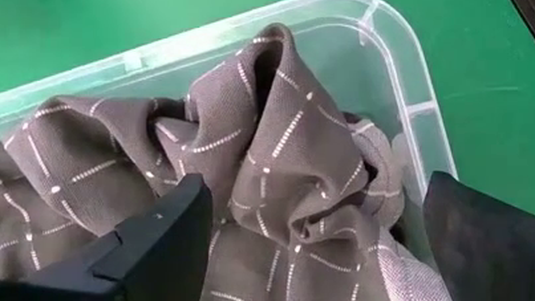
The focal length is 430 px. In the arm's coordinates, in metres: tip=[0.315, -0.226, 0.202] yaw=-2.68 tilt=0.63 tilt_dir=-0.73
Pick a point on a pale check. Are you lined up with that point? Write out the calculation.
Pale check: pixel (287, 157)
Spot straight below the gripper: (348, 208)
Offset right in the image ≈ -0.017 m
Offset up in the image ≈ 0.017 m
Image right, in the arm's axes = (cos(yaw), sin(yaw)) = (cos(-2.68), sin(-2.68)) = (-0.895, -0.445)
Image up, in the arm's axes = (-sin(yaw), cos(yaw)) = (0.445, -0.895)
Move = offset right × image right + offset up × image up = -0.017 × (-0.895, -0.445) + 0.017 × (0.445, -0.895) = (0.023, -0.008) m
New position = tip + move = (0.315, -0.226) + (0.023, -0.008) = (0.338, -0.234) m
Length of the move = √(0.023² + (-0.008)²) = 0.024 m
Lined up (within 0.02 m)? 0.024 ≥ 0.02, so no
